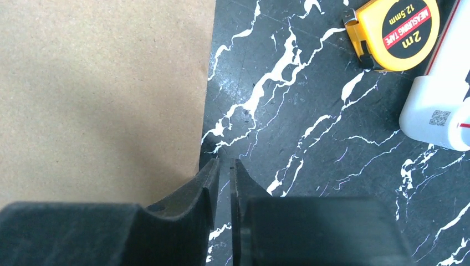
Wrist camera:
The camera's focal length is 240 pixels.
<question>Laying a cloth over one half of the frame, right or left, which half leaves the tape measure covered?
A: left
B: right</question>
<answer>B</answer>
<question>Which side border of the image, left or right, has more space between it and the tape measure?
A: left
B: right</question>
<answer>A</answer>
